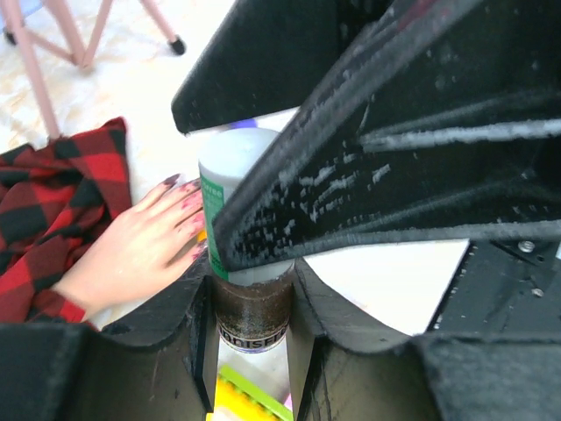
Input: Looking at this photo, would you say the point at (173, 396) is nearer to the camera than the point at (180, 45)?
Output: Yes.
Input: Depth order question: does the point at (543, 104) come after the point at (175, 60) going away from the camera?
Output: No.
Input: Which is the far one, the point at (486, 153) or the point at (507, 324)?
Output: The point at (507, 324).
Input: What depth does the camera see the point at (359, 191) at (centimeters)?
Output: Approx. 7.7 cm.
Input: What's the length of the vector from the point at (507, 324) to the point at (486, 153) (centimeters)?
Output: Approx. 41.3 cm.
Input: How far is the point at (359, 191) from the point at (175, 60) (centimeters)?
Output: Approx. 54.0 cm.
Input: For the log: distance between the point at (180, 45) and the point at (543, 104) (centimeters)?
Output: Approx. 54.5 cm.
